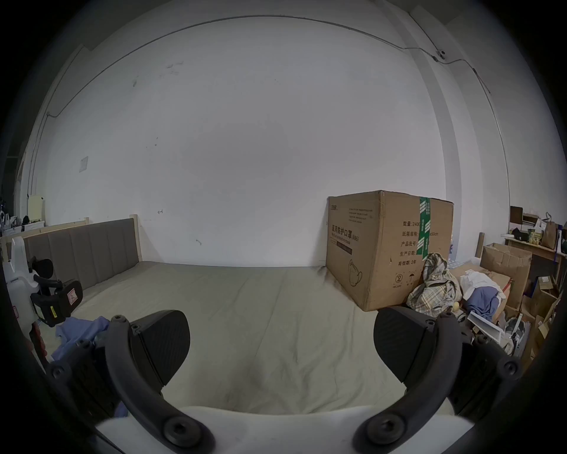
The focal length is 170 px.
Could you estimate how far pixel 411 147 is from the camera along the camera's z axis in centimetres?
111.8

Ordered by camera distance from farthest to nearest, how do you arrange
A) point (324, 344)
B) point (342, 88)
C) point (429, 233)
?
1. point (342, 88)
2. point (429, 233)
3. point (324, 344)

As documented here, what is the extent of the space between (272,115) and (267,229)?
82.8 centimetres

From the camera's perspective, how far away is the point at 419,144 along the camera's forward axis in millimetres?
1117

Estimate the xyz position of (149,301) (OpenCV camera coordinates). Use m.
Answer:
(-0.621, 0.341, 0.565)

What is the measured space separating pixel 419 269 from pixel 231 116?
148.1 centimetres

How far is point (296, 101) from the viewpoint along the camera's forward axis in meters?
1.031

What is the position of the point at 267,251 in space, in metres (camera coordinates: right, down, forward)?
(-0.109, 0.170, 1.160)

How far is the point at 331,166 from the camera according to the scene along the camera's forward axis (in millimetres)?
1113

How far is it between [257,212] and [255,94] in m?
0.912

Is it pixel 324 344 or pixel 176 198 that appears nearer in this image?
pixel 324 344

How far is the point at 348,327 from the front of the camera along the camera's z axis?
20.23 inches

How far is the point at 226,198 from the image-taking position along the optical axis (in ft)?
3.587

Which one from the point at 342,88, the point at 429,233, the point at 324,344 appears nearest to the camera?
the point at 324,344

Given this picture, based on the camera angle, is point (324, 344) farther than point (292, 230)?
No

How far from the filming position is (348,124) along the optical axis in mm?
1073

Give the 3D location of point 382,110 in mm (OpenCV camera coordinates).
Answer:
(865, -1024, 1061)

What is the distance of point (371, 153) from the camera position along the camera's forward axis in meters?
1.112

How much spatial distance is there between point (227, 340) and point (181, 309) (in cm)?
27.8

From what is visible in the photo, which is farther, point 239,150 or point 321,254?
point 321,254

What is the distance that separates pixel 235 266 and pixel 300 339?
2.625 feet

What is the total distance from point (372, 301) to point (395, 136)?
4.371 ft

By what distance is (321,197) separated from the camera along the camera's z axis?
1.139 metres
